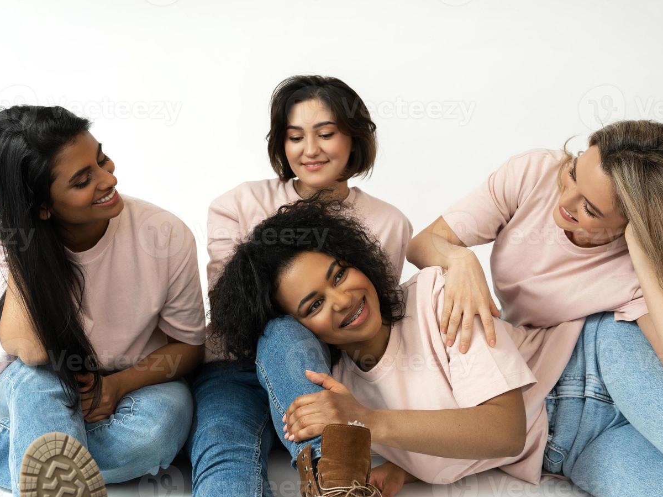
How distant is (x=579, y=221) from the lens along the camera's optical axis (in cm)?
220

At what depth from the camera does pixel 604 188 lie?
6.95 feet

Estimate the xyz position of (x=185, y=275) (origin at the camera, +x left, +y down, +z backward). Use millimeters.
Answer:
(444, 82, -2483)

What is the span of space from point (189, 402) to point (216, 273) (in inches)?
17.0

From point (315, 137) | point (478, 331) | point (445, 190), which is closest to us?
point (478, 331)

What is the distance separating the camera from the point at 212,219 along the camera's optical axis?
2.74 meters

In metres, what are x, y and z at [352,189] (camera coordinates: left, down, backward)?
(-0.07, -0.21, -2.84)

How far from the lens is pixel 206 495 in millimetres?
2034

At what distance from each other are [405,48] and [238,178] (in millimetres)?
1093

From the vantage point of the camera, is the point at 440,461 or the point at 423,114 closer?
the point at 440,461

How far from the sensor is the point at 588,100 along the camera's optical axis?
13.1 ft

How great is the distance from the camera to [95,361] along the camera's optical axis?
2.33m

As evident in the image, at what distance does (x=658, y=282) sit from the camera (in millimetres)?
2107

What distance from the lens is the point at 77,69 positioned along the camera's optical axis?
402cm

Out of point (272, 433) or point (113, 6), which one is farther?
point (113, 6)

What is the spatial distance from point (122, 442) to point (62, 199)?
26.9 inches

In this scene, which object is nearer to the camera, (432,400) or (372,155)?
(432,400)

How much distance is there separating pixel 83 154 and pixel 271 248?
58 cm

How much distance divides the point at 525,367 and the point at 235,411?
2.75 feet

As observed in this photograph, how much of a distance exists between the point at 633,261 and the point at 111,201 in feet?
4.72

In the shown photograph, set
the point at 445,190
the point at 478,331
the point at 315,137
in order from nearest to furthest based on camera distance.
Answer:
the point at 478,331
the point at 315,137
the point at 445,190

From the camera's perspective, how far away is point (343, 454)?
183 cm

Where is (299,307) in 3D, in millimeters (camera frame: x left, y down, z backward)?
(84, 155, -2136)
